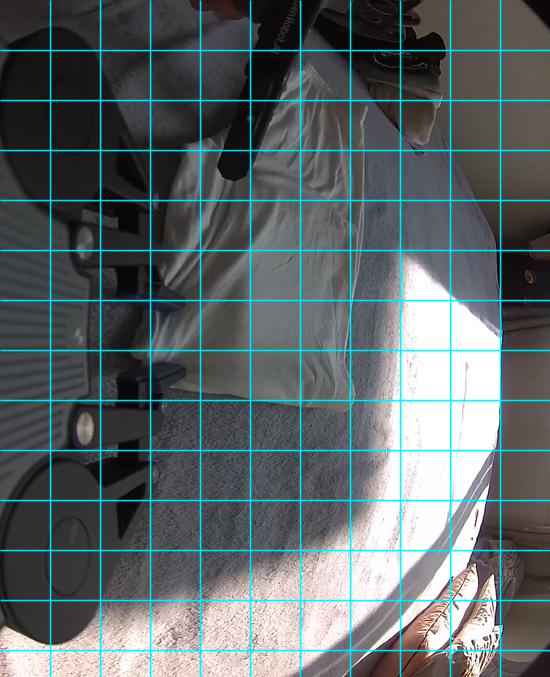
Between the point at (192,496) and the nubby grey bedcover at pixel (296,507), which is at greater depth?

the nubby grey bedcover at pixel (296,507)

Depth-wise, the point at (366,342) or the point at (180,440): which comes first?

the point at (180,440)

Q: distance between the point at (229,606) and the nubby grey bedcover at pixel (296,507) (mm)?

approx. 95 millimeters

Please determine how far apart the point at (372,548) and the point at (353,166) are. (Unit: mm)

approx. 436 millimeters

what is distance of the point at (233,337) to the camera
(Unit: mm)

approx. 180 millimeters

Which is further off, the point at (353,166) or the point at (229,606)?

the point at (353,166)

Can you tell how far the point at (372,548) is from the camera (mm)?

approx. 283 millimeters

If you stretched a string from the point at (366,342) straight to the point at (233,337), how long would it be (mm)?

approx. 168 millimeters

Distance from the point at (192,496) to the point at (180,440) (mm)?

approx. 36 millimeters

